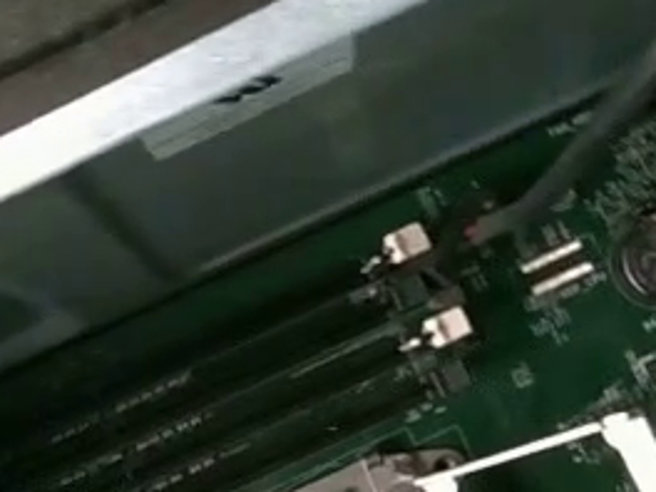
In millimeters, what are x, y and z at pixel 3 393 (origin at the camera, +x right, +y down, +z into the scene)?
(-77, 35, 227)

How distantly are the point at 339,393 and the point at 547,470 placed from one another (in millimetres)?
51

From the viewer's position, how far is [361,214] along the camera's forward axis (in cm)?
23.7

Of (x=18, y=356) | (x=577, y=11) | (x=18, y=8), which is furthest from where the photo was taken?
(x=18, y=356)

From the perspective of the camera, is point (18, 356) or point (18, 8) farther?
point (18, 356)

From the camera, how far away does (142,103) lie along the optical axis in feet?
0.287

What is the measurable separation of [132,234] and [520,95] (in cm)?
9.0

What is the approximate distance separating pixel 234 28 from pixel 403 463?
0.504 feet

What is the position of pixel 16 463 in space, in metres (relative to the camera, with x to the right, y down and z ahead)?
(-0.074, 0.052, 0.225)

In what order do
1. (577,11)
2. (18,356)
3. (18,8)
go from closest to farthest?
(18,8)
(577,11)
(18,356)

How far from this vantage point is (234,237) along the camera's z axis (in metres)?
0.214

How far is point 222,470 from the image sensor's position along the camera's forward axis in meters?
0.226

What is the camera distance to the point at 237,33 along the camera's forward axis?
8.8cm

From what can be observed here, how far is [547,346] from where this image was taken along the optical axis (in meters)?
0.235

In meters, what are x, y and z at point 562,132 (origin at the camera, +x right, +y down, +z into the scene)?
(0.056, -0.027, 0.245)

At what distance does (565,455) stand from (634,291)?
4.1 cm

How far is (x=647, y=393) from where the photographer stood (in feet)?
0.766

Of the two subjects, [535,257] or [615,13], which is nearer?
[615,13]

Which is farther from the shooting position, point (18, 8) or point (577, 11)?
point (577, 11)

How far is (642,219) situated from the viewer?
234mm

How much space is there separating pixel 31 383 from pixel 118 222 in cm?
8.7

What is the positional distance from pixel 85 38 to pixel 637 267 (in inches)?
6.82

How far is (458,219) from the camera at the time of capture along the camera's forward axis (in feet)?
0.764
